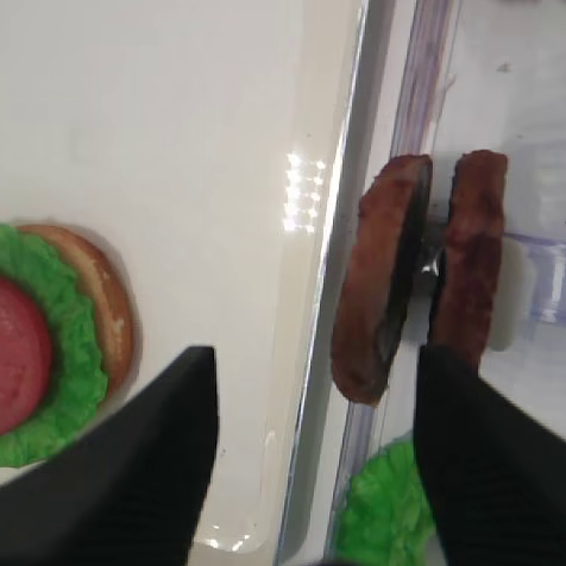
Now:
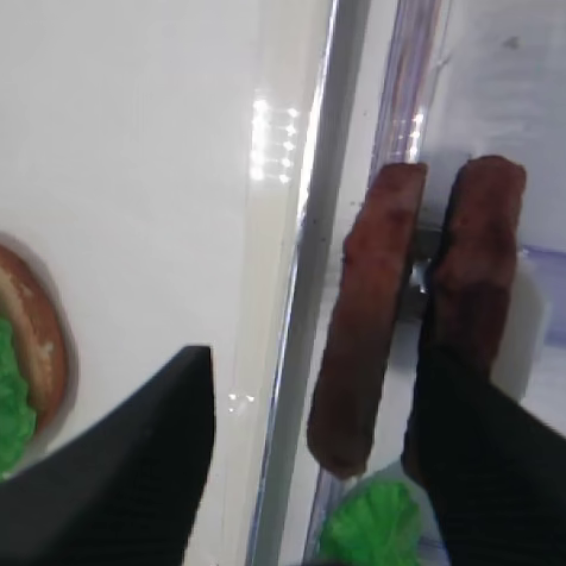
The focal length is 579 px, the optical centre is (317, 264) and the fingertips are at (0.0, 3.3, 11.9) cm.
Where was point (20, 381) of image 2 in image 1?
[96, 349]
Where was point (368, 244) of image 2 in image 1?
[377, 202]
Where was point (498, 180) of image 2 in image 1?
[486, 165]
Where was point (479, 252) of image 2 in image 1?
[475, 215]
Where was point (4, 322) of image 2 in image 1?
[86, 299]
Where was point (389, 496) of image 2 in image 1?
[405, 456]
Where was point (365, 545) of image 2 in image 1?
[386, 501]
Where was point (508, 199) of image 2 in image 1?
[494, 178]
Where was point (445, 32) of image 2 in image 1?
[449, 61]
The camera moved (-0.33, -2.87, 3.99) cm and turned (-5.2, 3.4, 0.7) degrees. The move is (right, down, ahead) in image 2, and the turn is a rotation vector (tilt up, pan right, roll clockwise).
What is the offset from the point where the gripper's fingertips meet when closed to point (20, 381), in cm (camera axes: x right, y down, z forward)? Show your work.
Same point in image 1: (96, 349)
Lens distortion: small
Corrected for the turn = (96, 349) rotated by (5.2, -3.4, -0.7) degrees = (59, 300)
Shift in y = 300 - 381 = -81 px
Pixels from centre = 300 - 264 = 36 px
Depth = (focal length * move down - pixels from centre * move ahead) / shift = (579 * (-2.87) - 36 * 3.99) / (-81) = (-1661.73 - 143.64) / (-81) = -1805.37 / (-81) = 22.3 cm
Right of the camera ~ -11.3 cm
Down from the camera ~ 4.4 cm
Offset = (right, down, depth) - fingertips = (-11.3, 4.4, 22.3) - (0.0, 3.3, 11.9) = (-11.3, 1.1, 10.4) cm
Between the fingers? no
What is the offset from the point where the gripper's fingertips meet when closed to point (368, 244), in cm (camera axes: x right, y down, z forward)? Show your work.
Same point in image 1: (377, 202)
Lens distortion: small
Corrected for the turn = (377, 202) rotated by (5.2, -3.4, -0.7) degrees = (342, 148)
Shift in y = 148 - 244 = -96 px
Pixels from centre = 148 - 264 = -116 px
Depth = (focal length * move down - pixels from centre * move ahead) / shift = (579 * (-2.87) - (-116) * 3.99) / (-96) = (-1661.73 - (-462.84)) / (-96) = -1198.89 / (-96) = 12.5 cm
Right of the camera = (x - centre x) * depth / focal length = (368 - 317) * 12.5 / 579 = 1.1 cm
Down from the camera = (y - centre y) * depth / focal length = (244 - 264) * 12.5 / 579 = -0.4 cm
Offset = (right, down, depth) - fingertips = (1.1, -0.4, 12.5) - (0.0, 3.3, 11.9) = (1.1, -3.7, 0.6) cm
Between the fingers? no
